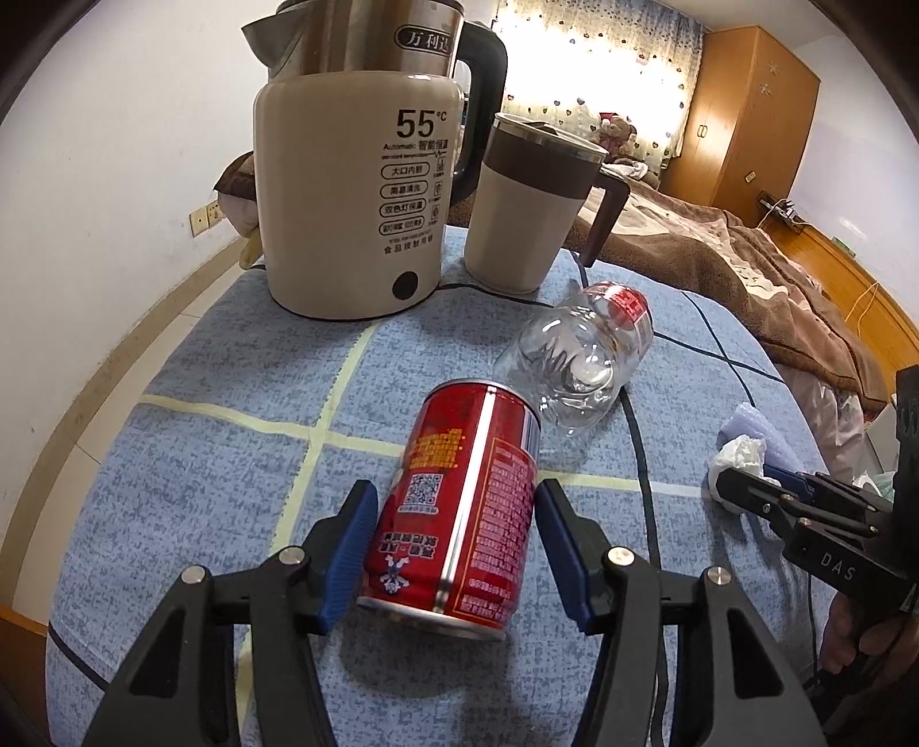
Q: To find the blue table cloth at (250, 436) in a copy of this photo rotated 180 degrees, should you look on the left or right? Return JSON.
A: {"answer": "right"}
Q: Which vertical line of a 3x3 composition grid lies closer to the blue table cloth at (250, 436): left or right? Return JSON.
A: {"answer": "left"}
